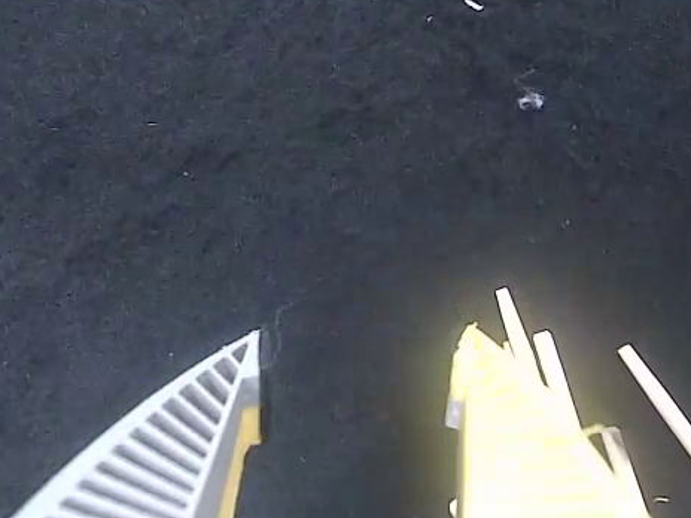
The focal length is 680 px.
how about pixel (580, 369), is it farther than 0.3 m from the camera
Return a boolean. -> false
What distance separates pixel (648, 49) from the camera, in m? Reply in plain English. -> The depth at pixel (648, 49) is 0.233 m.
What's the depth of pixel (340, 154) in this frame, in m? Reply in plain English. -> Seen from the camera, pixel (340, 154) lies at a depth of 0.213 m.
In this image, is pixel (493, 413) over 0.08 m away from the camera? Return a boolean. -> true
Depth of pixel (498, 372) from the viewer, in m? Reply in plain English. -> The z-distance from the camera to pixel (498, 372) is 0.123 m.
